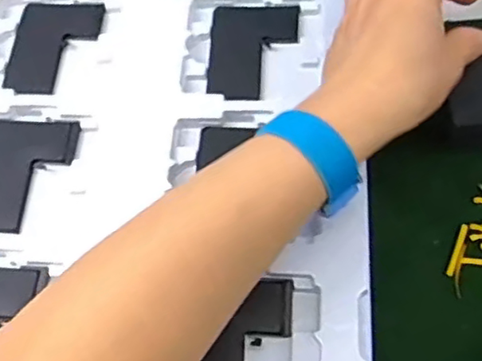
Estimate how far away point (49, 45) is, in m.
0.423
